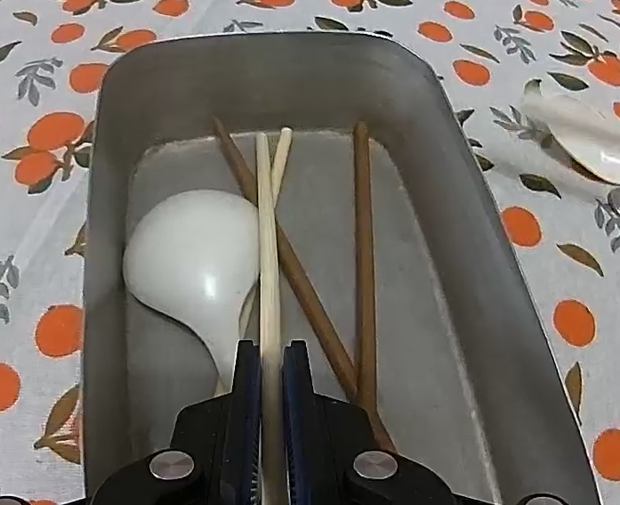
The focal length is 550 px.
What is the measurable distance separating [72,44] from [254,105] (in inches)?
4.99

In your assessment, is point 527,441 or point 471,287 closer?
point 527,441

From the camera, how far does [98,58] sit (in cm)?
26.0

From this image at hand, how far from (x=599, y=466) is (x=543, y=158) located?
150 millimetres

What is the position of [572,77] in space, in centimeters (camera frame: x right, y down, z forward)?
(16.2, -10.3, 29.4)

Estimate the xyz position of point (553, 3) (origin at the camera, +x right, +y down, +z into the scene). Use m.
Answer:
(0.186, -0.182, 0.350)

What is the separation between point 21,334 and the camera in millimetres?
177

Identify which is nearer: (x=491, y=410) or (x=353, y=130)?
(x=491, y=410)

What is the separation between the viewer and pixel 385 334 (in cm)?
19.3

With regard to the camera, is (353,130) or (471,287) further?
(353,130)

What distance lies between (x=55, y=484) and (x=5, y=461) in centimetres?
2.0

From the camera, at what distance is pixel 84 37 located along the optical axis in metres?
0.268

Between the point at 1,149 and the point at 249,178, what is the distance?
11.9 cm

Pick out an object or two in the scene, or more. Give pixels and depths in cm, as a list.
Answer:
- metal tray [461, 186]: 18.4 cm
- pale chopstick [268, 329]: 13.9 cm
- white ladle [198, 254]: 17.4 cm

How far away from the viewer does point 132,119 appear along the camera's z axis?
0.655 ft

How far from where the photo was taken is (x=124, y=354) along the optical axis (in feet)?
0.567

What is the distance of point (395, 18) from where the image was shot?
306 millimetres

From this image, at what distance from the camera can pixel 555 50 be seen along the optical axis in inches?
12.30
